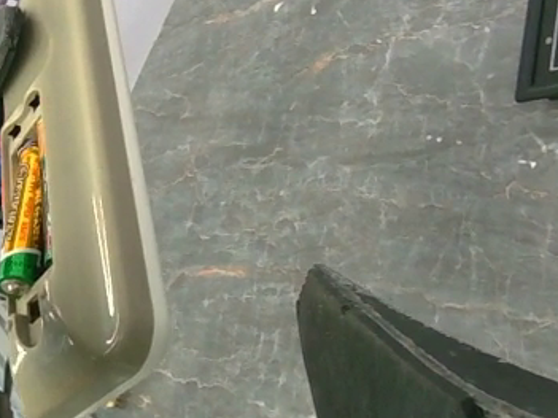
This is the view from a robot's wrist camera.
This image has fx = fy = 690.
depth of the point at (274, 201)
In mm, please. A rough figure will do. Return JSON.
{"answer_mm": 511}
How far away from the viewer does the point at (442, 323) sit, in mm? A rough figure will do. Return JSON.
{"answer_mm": 389}
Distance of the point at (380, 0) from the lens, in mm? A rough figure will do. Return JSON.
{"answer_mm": 514}
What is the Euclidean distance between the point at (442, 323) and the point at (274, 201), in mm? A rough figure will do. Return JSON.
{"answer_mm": 165}
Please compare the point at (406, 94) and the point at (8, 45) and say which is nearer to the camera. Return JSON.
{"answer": "point at (8, 45)"}
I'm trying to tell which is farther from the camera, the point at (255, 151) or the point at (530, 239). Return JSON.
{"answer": "point at (255, 151)"}
